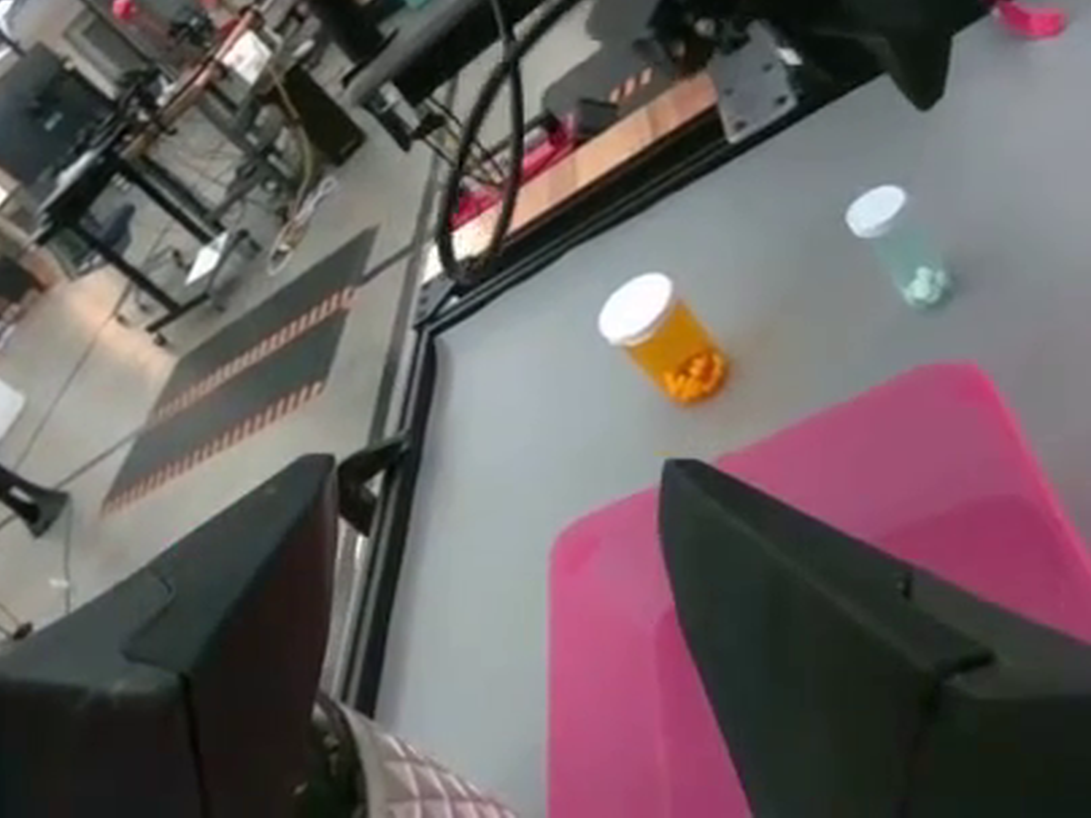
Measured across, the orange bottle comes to 4.0 cm.
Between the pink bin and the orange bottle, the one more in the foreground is the pink bin.
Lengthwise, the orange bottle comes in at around 7.8 cm.
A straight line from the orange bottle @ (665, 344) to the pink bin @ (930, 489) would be 15.3 cm long.
